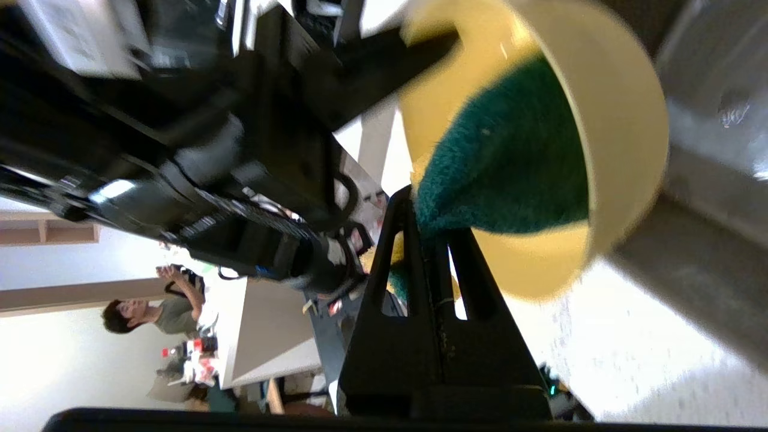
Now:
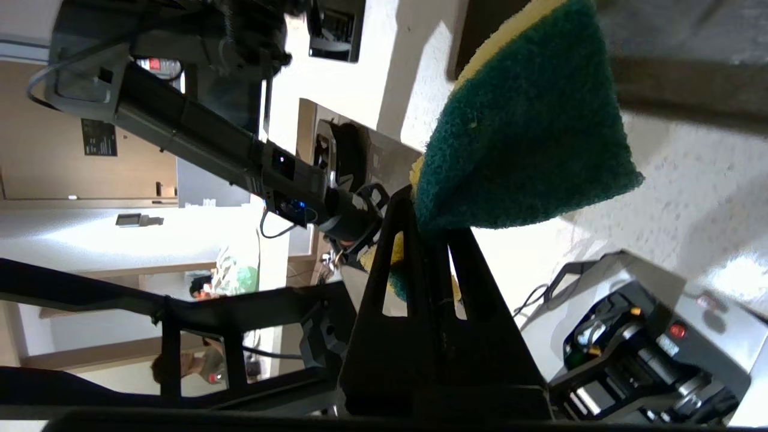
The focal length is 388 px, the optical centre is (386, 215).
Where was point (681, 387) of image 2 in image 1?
out of view
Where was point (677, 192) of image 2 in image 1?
out of view
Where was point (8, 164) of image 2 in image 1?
out of view
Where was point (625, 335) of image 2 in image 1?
hidden
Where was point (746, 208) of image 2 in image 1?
out of view
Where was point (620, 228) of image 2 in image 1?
out of view
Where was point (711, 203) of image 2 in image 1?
out of view
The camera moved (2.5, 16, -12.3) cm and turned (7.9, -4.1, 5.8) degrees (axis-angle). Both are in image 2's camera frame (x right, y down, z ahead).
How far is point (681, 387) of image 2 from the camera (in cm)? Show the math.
Same point in image 1: out of view, so can't triangulate
Depth by eye ≈ 83.4 cm
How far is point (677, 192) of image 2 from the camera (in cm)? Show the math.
Same point in image 1: out of view, so can't triangulate
Depth by eye ≈ 26.6 cm
